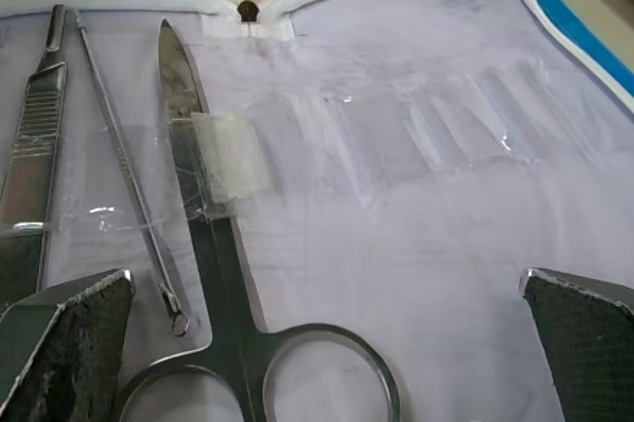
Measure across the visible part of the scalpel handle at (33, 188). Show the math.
Real span ≈ 1.0 cm
Opposite edges: (4, 182), (51, 192)
Span in the image = √((51 - 4)² + (192 - 182)²) = 48 px
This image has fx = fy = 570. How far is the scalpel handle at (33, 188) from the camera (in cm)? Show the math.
Depth = focal length × real span / span in the image = 570 × 1.0 / 48 = 11.9 cm
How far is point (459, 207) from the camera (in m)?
0.119
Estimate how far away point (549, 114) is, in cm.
13.7
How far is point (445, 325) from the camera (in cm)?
10.3
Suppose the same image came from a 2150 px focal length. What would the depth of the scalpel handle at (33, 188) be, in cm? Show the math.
Depth = focal length × real span / span in the image = 2150 × 1.0 / 48 = 44.8 cm
